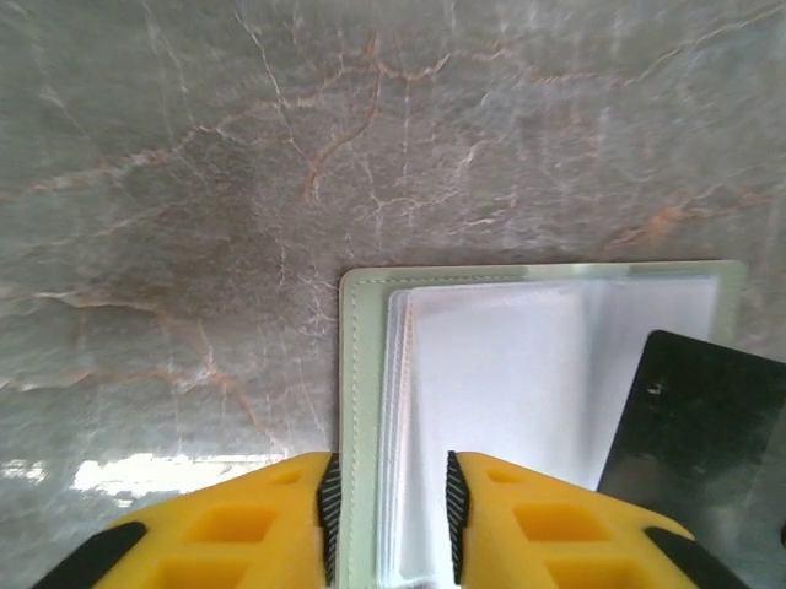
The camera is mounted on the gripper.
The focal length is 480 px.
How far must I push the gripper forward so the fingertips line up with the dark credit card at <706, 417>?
2.9 centimeters

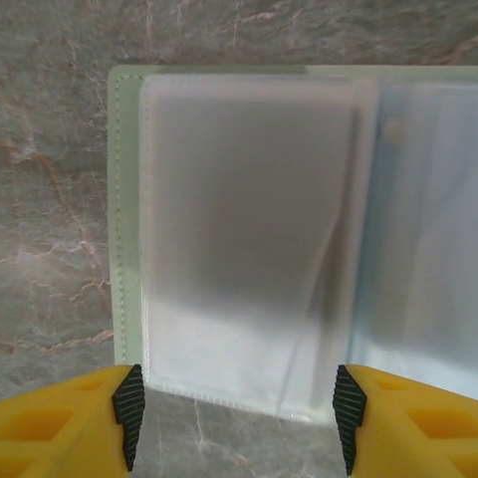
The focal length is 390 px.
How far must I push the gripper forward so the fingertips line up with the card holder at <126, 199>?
5.0 centimeters

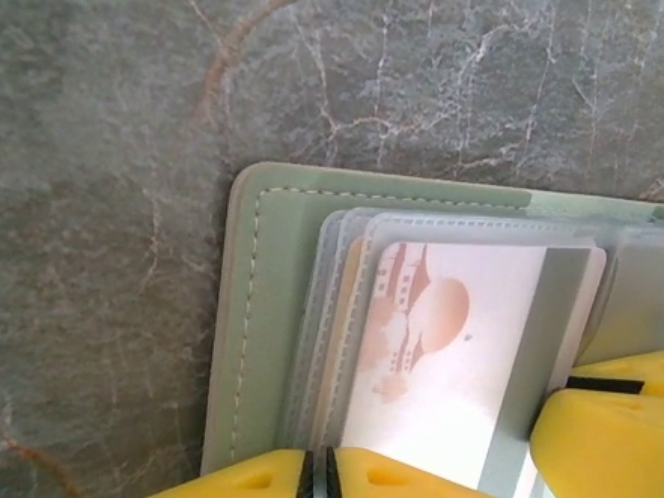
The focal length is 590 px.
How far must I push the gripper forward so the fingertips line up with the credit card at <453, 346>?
1.7 centimeters

